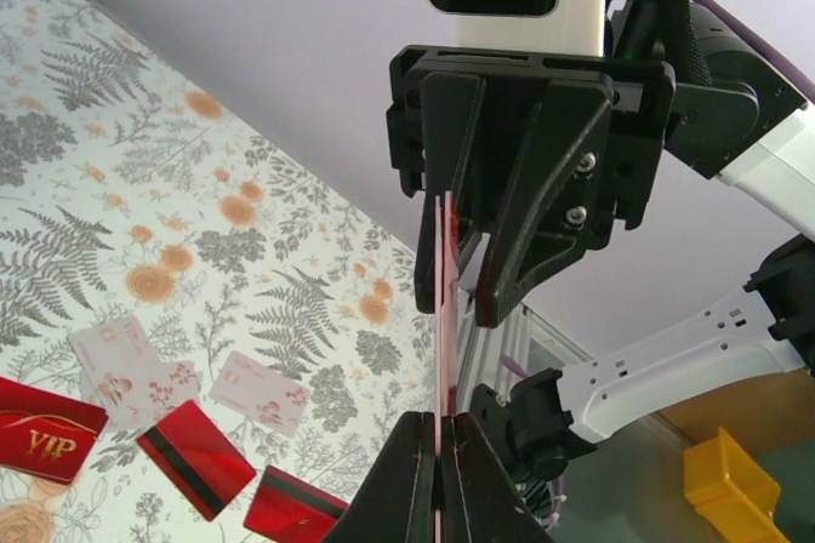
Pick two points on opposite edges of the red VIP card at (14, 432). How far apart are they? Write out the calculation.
Physical span: about 5.3 cm
Opposite edges: (5, 466), (27, 386)
Span in pixels = sqrt((27 - 5)^2 + (466 - 386)^2) = 83 px
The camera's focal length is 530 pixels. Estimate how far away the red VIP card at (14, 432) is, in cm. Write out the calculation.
Distance from the camera = focal length * physical span / span in pixels = 530 * 5.3 / 83 = 33.8 cm
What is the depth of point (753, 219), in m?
0.696
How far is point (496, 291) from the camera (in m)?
0.134
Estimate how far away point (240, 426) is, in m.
0.455
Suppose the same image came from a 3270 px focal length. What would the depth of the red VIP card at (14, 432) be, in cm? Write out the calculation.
Distance from the camera = focal length * physical span / span in pixels = 3270 * 5.3 / 83 = 208.8 cm
